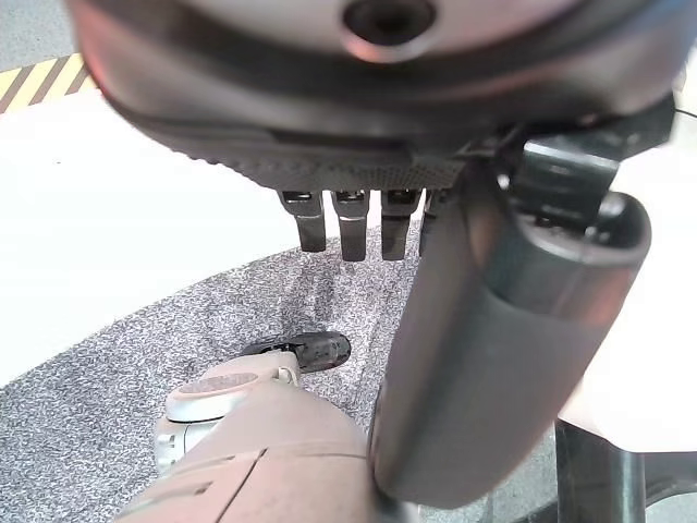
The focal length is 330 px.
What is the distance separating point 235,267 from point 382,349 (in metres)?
0.294

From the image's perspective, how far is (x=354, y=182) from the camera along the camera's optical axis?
74 millimetres

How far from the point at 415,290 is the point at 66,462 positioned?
0.639 metres

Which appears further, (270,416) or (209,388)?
(209,388)

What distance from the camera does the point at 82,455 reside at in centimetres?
46.5

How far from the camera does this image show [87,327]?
0.496 meters

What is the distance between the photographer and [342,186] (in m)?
0.080

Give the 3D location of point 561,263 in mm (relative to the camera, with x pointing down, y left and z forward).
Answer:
(-2, -25, 42)

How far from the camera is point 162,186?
0.553 m

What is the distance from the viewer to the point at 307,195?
4.91 inches

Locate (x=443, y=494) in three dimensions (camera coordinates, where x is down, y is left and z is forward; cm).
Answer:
(5.0, -1.8, 7.6)

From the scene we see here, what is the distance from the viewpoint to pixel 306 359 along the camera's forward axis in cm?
53.2

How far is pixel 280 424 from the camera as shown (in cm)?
14.9

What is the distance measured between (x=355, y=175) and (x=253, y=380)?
0.259m

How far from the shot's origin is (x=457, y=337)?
5.0cm

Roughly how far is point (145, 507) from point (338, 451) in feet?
0.200

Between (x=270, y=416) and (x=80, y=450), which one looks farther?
(x=80, y=450)

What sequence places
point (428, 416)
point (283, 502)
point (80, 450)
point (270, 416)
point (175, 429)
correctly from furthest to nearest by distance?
point (80, 450)
point (175, 429)
point (270, 416)
point (283, 502)
point (428, 416)

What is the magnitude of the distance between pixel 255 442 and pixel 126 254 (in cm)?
52.7

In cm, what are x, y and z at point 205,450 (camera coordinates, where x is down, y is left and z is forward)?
(7.0, 6.4, 13.2)

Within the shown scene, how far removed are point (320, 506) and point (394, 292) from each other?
531 mm

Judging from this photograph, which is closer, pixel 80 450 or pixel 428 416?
pixel 428 416

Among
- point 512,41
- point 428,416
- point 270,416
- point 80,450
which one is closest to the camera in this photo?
point 512,41
